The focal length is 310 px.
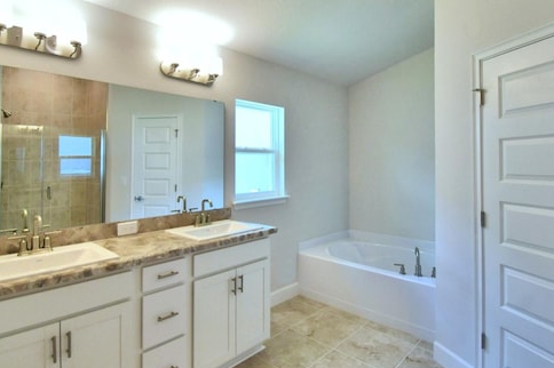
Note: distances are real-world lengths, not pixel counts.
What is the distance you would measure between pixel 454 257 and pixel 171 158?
2113 mm

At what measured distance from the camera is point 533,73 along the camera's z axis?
1.46 m

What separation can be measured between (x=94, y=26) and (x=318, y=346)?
2721mm

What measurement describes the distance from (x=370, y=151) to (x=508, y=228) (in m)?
2.25

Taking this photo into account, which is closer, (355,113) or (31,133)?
(31,133)

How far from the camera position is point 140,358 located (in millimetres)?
1688

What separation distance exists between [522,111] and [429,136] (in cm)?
176

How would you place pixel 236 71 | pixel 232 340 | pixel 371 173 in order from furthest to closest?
pixel 371 173 > pixel 236 71 > pixel 232 340

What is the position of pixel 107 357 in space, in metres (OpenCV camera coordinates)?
(-0.80, 0.81, 1.56)

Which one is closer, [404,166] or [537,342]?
[537,342]

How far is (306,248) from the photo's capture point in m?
3.43

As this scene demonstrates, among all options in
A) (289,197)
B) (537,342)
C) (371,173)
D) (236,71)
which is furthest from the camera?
(371,173)

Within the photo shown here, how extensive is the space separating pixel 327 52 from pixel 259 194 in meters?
1.59

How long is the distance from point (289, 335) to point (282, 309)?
0.47 metres

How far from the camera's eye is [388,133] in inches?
141

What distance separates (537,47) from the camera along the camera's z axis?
143 cm

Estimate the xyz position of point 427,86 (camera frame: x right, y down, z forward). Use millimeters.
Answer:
(1657, -1078, 3209)

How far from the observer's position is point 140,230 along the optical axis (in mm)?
2186

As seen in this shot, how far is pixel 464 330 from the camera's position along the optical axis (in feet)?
6.46

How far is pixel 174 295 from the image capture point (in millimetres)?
1794

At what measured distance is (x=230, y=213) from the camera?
9.00 ft

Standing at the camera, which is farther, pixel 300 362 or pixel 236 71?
pixel 236 71

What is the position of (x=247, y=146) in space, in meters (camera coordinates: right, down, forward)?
(-0.28, -0.38, 3.03)
